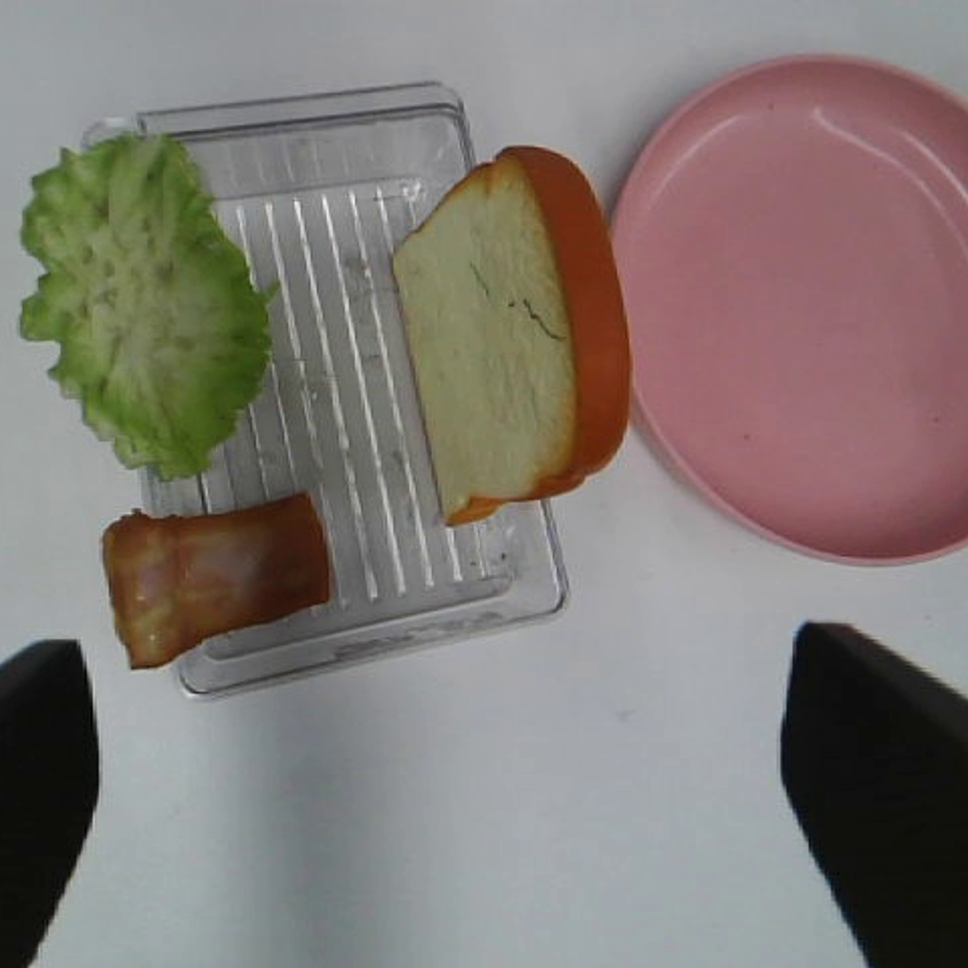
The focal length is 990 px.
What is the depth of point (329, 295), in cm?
39.3
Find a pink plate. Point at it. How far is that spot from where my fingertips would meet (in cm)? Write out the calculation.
Where the fingertips would meet: at (433, 701), depth ≈ 12.1 cm
Pink plate: at (848, 263), depth ≈ 43.3 cm
Ahead = object depth − fingertip depth = 43.3 − 12.1 = 31.2 cm
Right of the fingertips ≈ 17.9 cm
Down from the fingertips ≈ -10.8 cm
Total distance = √(ahead² + right² + down²) = √(31.2² + 17.9² + (-10.8)²) = 37.6 cm
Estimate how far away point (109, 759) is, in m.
0.350
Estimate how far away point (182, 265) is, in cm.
35.6
